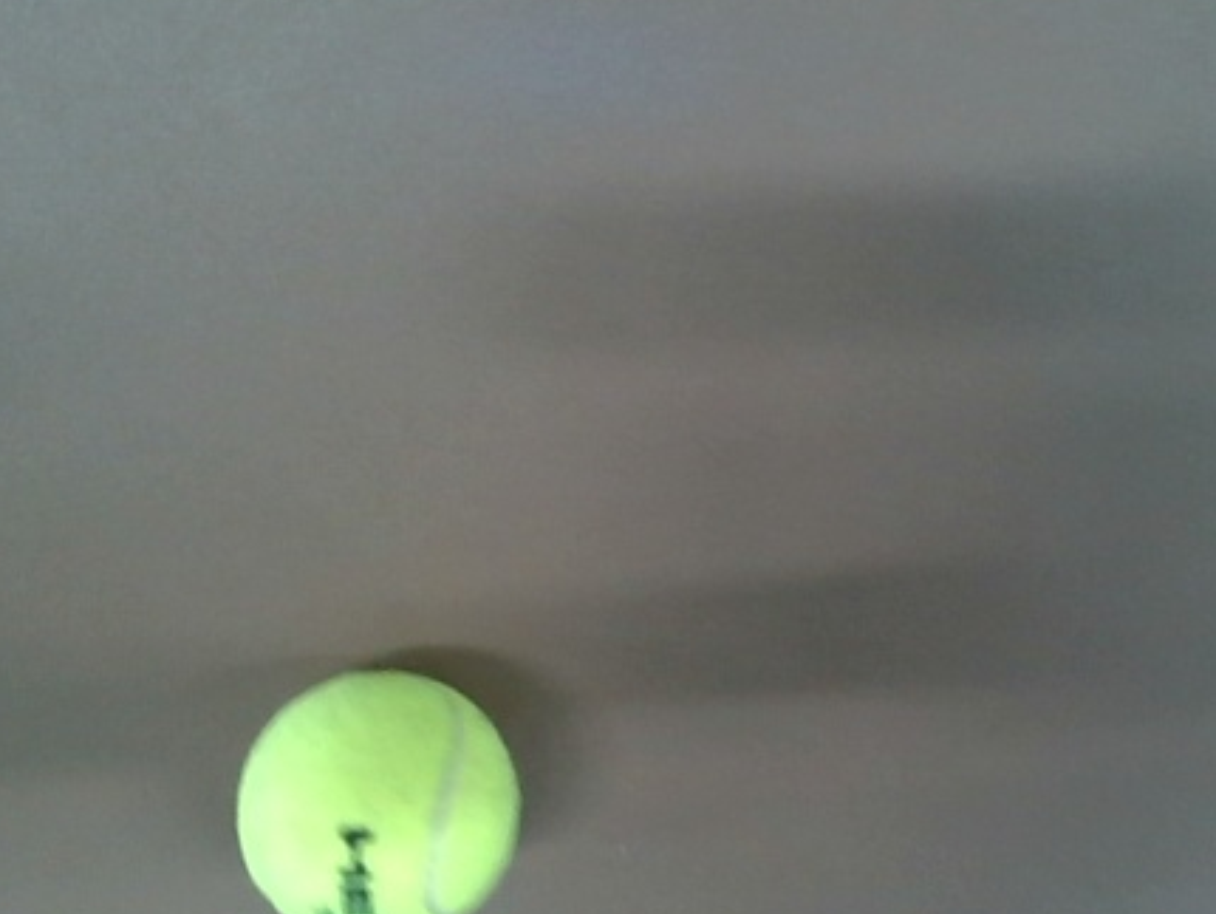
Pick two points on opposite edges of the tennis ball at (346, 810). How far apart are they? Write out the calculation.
Actual size ≈ 6.5 cm
Opposite edges: (236, 810), (518, 810)
Size in the image = 518 - 236 = 282 px
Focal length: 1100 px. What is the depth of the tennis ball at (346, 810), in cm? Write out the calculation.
Depth = focal length × actual size / size in the image = 1100 × 6.5 / 282 = 25.4 cm
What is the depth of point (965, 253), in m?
0.261
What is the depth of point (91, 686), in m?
0.285
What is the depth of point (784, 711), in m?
0.309
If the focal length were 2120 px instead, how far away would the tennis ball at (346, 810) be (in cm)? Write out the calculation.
Depth = focal length × actual size / size in the image = 2120 × 6.5 / 282 = 48.9 cm
